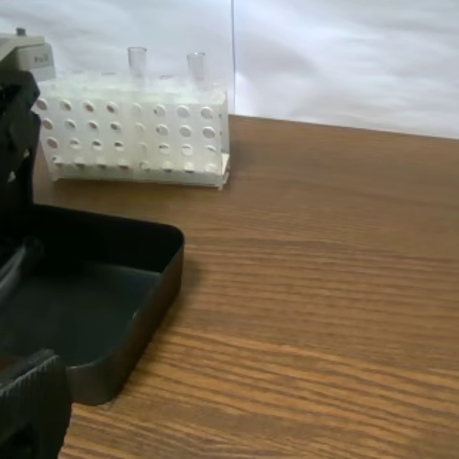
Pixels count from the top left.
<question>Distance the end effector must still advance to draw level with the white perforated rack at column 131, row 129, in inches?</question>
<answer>13.7 in</answer>
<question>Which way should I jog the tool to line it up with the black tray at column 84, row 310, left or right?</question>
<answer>Left</answer>
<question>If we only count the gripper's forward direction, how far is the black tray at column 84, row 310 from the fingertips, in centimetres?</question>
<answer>16.6 cm</answer>
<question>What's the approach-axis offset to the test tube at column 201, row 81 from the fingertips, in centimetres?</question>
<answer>38.9 cm</answer>
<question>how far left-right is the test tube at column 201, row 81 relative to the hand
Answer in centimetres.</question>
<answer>Left by 11.7 cm</answer>
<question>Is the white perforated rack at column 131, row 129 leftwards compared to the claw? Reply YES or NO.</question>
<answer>YES</answer>
